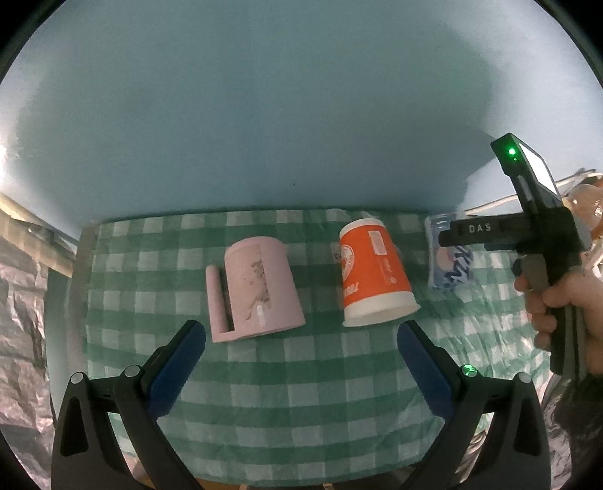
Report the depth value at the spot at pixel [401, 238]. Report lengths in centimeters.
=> Close to 31.5 centimeters.
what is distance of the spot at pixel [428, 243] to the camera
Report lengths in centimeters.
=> That's 31.4 centimeters.
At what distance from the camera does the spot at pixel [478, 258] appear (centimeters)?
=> Somewhere near 31.1 centimeters.
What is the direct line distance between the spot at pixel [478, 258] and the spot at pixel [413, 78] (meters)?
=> They're about 0.320 meters apart.
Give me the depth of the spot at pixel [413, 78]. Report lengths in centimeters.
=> About 12.9 centimeters from the camera.
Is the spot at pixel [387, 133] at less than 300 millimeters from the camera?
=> Yes
